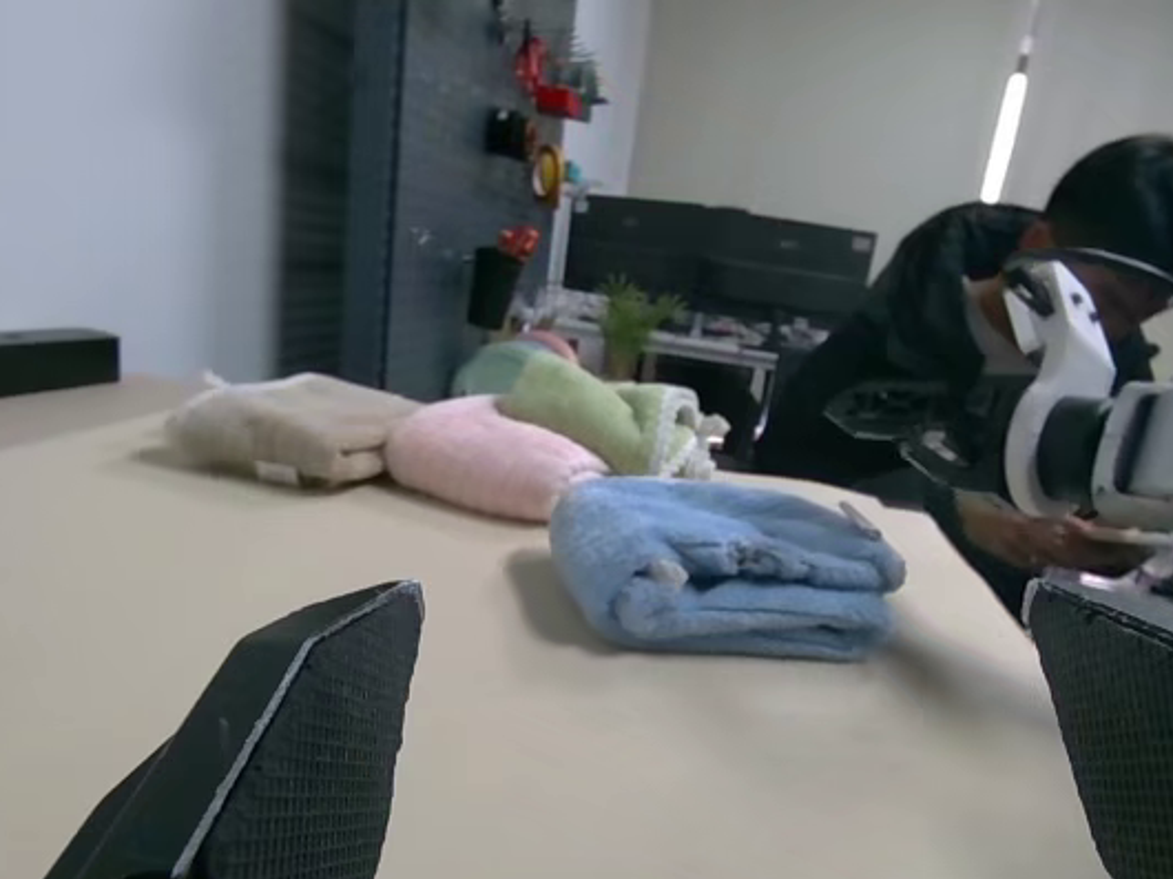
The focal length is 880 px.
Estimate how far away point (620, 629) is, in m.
0.36
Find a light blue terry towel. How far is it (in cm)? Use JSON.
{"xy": [671, 565], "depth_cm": 36.1}
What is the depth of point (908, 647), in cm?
41.4
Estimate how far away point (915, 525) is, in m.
0.68
